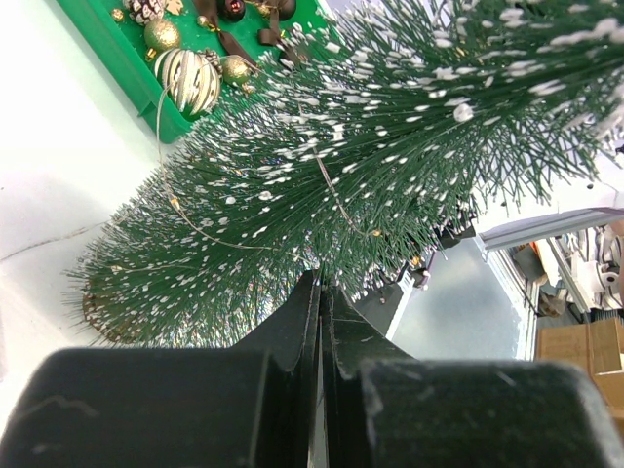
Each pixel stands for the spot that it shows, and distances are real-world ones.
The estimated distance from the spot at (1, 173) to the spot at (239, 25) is 0.37 m.
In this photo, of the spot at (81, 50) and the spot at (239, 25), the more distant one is the spot at (239, 25).
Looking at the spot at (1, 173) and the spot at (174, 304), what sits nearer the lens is the spot at (174, 304).
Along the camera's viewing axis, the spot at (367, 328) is 0.09 m out.
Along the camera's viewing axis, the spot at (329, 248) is 0.14 m out.
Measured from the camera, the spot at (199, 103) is 0.38 m away.
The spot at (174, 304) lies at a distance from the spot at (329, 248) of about 0.11 m.
